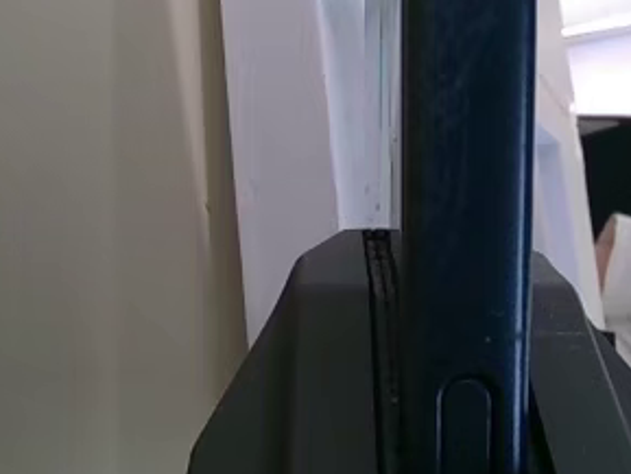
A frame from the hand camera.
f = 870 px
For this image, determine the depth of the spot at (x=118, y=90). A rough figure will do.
Estimated at 15 cm.
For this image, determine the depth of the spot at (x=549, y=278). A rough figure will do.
Estimated at 8 cm.
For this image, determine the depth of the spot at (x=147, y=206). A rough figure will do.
Estimated at 15 cm.
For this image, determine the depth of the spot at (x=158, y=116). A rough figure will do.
Estimated at 16 cm.
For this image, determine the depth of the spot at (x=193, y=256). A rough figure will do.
Estimated at 16 cm.
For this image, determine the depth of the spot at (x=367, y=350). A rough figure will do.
Estimated at 7 cm.
